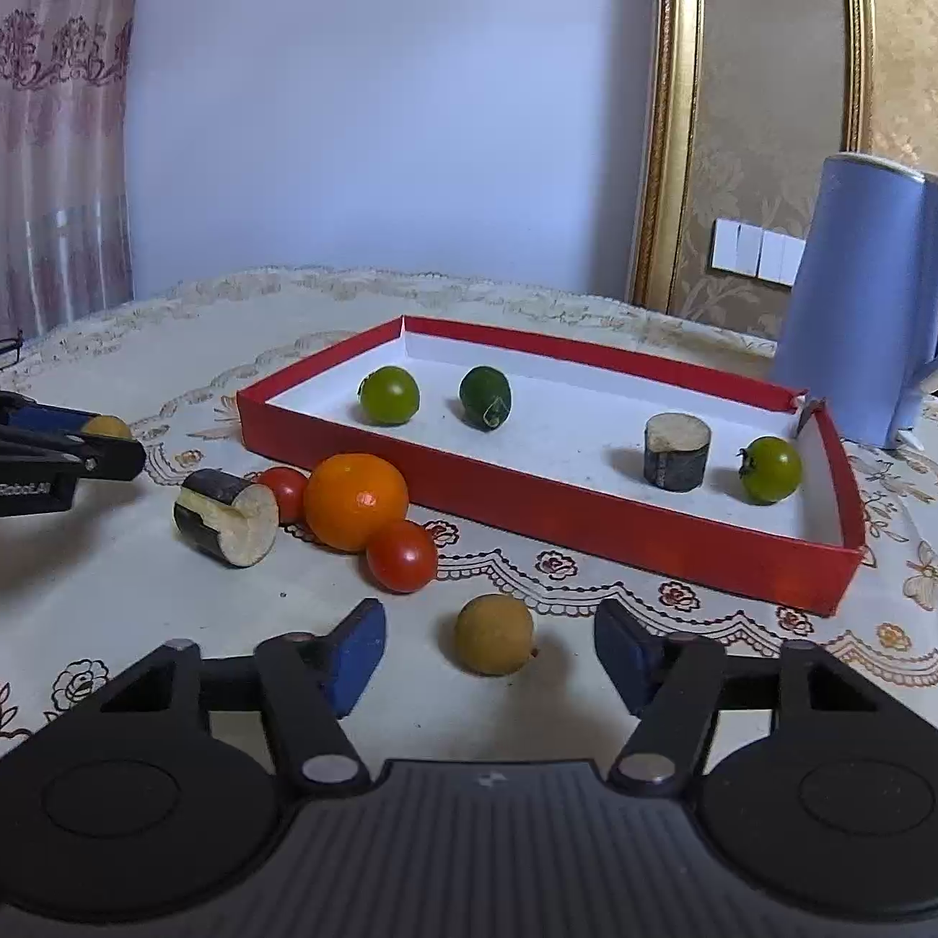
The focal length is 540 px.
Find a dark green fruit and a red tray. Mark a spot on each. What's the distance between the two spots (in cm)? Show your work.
Dark green fruit: pixel (485, 396), depth ≈ 30.7 cm
Red tray: pixel (684, 556), depth ≈ 20.7 cm
Difference in the image plane ≈ 11.3 cm
Depth difference = 30.7 − 20.7 = 10.0 cm
Distance = √(difference in the image plane² + depth difference²) = √(11.3² + 10.0²) = 15.1 cm
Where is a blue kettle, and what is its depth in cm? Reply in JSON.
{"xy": [871, 304], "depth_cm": 31.8}
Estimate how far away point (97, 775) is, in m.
0.045
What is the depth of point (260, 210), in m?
0.990
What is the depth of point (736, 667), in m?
0.085
